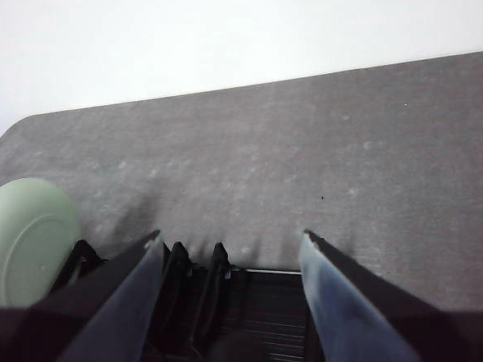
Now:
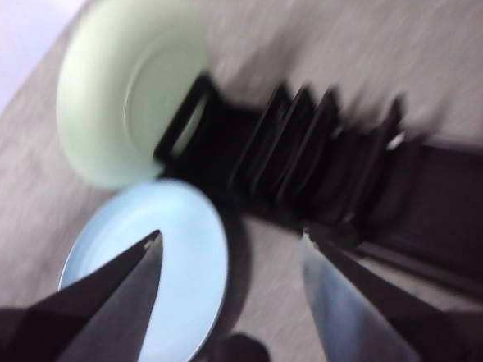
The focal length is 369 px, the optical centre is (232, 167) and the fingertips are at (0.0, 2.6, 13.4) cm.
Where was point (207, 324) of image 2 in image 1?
out of view
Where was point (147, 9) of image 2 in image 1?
[26, 198]
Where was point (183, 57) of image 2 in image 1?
[58, 229]
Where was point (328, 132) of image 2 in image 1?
[182, 273]
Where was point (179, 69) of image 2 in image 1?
[55, 239]
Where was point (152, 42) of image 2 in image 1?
[31, 222]
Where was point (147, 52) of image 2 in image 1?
[27, 231]
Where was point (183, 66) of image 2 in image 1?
[58, 236]
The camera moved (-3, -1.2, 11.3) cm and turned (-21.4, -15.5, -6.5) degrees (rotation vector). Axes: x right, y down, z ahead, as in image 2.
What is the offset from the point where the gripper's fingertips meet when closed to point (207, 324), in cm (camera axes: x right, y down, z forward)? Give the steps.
Match in image 1: out of view, so can't triangulate
Estimated depth ~ 31.9 cm
Right of the camera = (x - centre x) * depth / focal length = (207 - 232) * 31.9 / 369 = -2.2 cm
Down from the camera = (y - centre y) * depth / focal length = (324 - 167) * 31.9 / 369 = 13.6 cm
From the fingertips = (right, down, depth) - fingertips = (-2.2, 13.6, 31.9) - (0.0, 2.6, 13.4) = (-2.2, 11.0, 18.5) cm
Between the fingers? no
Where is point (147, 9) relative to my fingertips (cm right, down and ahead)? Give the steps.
Match in image 1: (26, 198)
Lens distortion: small
With the camera's turn undone = (26, 198) rotated by (21.4, 15.5, 6.5) degrees = (142, 43)
Parallax in y = 43 - 9 = 34 px
Pixels from centre = 43 - 167 = -124 px
Depth = (focal length * move down - pixels from centre * move ahead) / parallax = (369 * (-1.2) - (-124) * 11.3) / 34 = (-442.8 - (-1401.2)) / 34 = 958.4 / 34 = 28.2 cm
Right of the camera = (x - centre x) * depth / focal length = (147 - 232) * 28.2 / 369 = -6.5 cm
Down from the camera = (y - centre y) * depth / focal length = (9 - 167) * 28.2 / 369 = -12.1 cm
From the fingertips = (right, down, depth) - fingertips = (-6.5, -12.1, 28.2) - (0.0, 2.6, 13.4) = (-6.5, -14.7, 14.8) cm
Between the fingers? no
